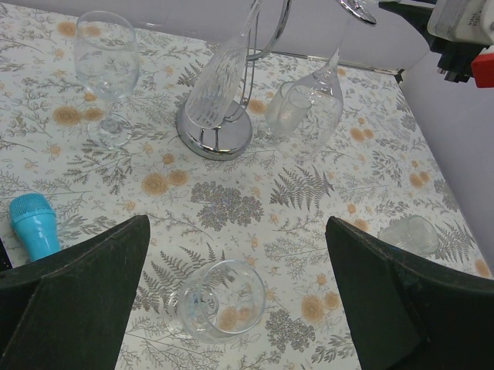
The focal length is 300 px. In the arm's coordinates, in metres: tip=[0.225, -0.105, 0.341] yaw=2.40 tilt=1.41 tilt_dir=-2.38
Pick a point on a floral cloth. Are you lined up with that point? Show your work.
Floral cloth: at (258, 208)
Spot straight below the gripper: (153, 309)
Offset right in the picture ≈ 0.156 m
Offset up in the picture ≈ 0.176 m
Picture right, in the arm's axes = (cos(yaw), sin(yaw)) = (cos(2.40), sin(2.40)) = (-0.737, 0.675)
Picture up, in the arm's axes = (-sin(yaw), cos(yaw)) = (-0.675, -0.737)
Move = offset right × picture right + offset up × picture up = 0.156 × (-0.737, 0.675) + 0.176 × (-0.675, -0.737) = (-0.234, -0.024) m
New position = tip + move = (0.225, -0.105) + (-0.234, -0.024) = (-0.009, -0.129) m
Distance to move = √((-0.234)² + (-0.024)²) = 0.235 m
Lined up (within 0.02 m)? 0.235 ≥ 0.02, so no
